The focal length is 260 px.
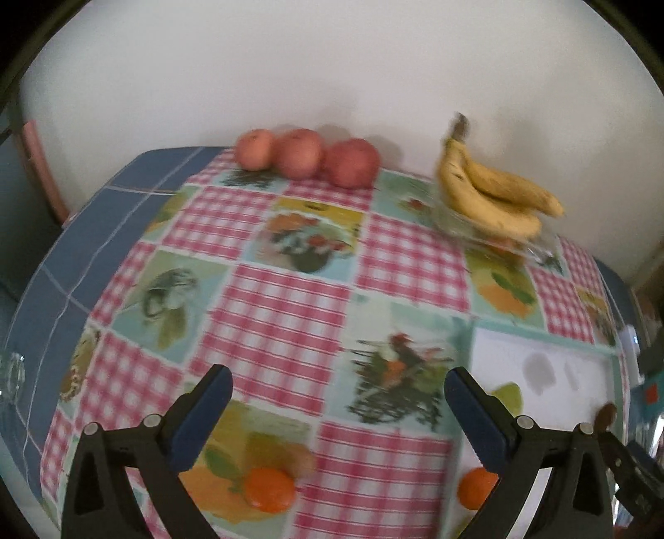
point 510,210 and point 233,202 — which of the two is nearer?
point 510,210

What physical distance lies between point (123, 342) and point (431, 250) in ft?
1.18

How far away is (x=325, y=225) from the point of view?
0.955 feet

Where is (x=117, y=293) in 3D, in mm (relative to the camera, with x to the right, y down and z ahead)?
(-261, 2, 221)

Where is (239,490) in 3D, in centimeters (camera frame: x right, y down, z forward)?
(-7.5, 15.3, 14.2)

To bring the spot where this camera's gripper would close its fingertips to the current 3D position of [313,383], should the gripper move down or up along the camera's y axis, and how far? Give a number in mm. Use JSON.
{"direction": "down", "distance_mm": 40}

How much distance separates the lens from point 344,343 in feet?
0.72

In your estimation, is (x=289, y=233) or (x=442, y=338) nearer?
(x=442, y=338)

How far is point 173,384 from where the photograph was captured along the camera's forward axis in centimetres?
18.1

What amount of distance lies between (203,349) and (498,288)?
32.1 cm

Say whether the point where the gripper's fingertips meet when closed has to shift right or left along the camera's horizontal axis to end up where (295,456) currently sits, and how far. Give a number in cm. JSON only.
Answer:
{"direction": "left", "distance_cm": 2.7}

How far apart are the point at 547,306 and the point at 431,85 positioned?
13.77 inches

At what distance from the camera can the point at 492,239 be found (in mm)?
254

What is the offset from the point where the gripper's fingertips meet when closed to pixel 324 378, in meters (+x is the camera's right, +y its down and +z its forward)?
(-0.009, 0.037, 0.070)

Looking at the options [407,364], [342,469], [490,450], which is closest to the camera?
[490,450]

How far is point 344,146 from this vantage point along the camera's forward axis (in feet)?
1.00

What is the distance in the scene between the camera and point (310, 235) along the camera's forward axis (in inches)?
11.02

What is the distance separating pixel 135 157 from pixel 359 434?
0.76m

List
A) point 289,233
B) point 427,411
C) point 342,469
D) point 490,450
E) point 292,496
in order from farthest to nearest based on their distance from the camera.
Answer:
point 289,233, point 427,411, point 342,469, point 292,496, point 490,450

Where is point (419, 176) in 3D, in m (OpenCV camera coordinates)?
(0.141, -0.195, 0.384)

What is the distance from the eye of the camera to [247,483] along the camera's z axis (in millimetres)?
128

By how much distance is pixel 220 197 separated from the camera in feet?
1.03

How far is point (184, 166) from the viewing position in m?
0.37

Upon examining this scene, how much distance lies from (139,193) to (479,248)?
0.55 metres

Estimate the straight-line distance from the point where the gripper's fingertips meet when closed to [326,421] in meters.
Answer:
0.08

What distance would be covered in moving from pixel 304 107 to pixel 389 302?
0.34 m

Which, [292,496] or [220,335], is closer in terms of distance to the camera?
[292,496]
